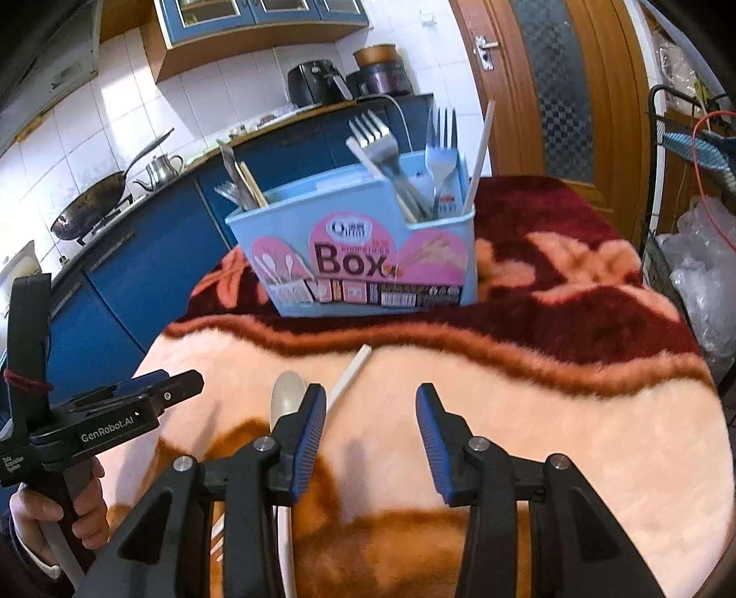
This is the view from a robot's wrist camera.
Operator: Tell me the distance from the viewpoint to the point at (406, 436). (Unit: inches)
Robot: 5.6 inches.
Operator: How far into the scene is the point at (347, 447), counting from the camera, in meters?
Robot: 0.146 meters.
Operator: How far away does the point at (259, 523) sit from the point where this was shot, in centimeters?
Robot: 4.9 centimeters.
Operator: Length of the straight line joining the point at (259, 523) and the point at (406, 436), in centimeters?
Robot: 10.5 centimeters.
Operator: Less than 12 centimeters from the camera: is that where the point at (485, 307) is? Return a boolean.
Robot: False
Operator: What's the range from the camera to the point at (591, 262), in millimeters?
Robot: 199 millimeters.
